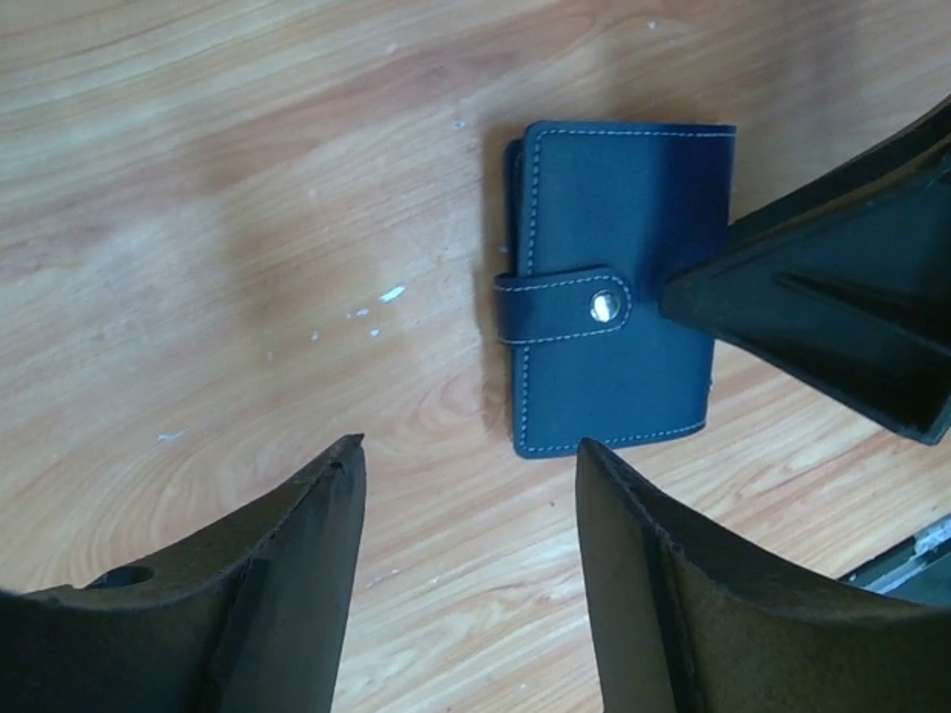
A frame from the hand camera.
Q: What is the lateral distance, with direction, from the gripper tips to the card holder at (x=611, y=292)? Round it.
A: 4 centimetres right.
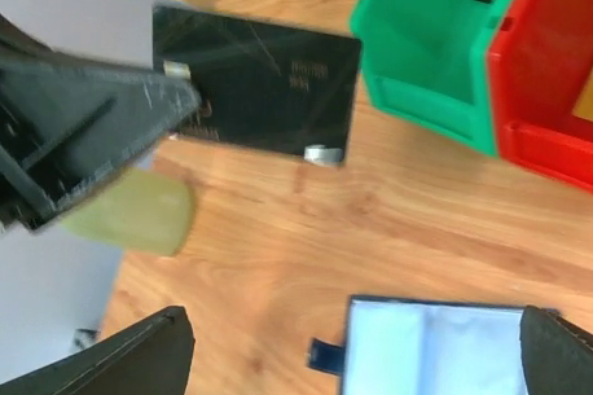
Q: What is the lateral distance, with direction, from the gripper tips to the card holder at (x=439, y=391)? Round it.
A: 6 centimetres right.
